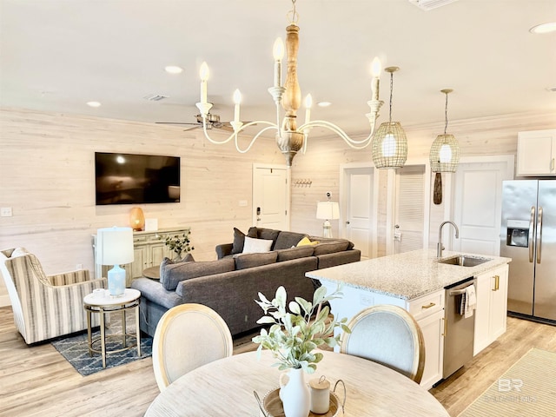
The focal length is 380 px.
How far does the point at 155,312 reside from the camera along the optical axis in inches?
145

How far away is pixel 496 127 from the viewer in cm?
531

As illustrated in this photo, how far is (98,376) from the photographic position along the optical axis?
3129mm

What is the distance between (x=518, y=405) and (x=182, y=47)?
3654 mm

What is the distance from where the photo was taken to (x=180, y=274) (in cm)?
352

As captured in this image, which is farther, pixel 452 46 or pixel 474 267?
pixel 474 267

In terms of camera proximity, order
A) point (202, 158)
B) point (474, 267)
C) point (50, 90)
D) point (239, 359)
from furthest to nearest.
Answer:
point (202, 158) > point (50, 90) > point (474, 267) > point (239, 359)

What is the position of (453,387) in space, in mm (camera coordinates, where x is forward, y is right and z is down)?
(3029, 1414, 1442)

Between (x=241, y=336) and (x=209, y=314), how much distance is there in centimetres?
225

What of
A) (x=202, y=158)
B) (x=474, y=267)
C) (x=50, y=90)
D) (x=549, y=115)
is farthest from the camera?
(x=202, y=158)

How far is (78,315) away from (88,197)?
227 cm

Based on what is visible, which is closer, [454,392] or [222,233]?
[454,392]

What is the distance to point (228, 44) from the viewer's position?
2742 millimetres

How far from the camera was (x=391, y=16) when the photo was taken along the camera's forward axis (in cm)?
226

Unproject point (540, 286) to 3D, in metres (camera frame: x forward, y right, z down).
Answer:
(4.49, 3.13, 0.93)

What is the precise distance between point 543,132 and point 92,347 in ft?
18.3

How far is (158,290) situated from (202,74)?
2503mm

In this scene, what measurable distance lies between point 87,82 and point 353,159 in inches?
188

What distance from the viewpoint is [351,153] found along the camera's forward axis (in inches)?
283

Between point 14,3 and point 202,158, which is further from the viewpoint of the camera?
point 202,158

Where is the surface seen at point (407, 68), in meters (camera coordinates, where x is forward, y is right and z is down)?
(3.21, 1.10, -1.19)

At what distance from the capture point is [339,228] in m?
7.45

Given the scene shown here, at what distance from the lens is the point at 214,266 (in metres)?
3.71
